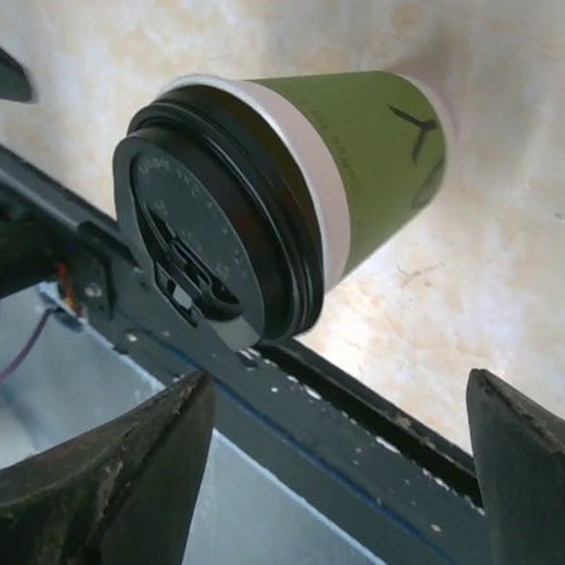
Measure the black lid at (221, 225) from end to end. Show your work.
Real span: about 8.3 cm
Endpoints: (132, 119), (307, 328)
Span in the image = sqrt((307 - 132)^2 + (328 - 119)^2) = 273 px
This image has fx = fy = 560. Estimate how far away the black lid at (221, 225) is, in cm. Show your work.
Depth = focal length * real span / span in the image = 560 * 8.3 / 273 = 17.0 cm
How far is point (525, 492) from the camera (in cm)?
10.2
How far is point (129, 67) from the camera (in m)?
0.357
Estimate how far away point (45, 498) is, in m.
0.069
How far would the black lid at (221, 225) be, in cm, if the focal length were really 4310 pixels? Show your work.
Depth = focal length * real span / span in the image = 4310 * 8.3 / 273 = 131.0 cm
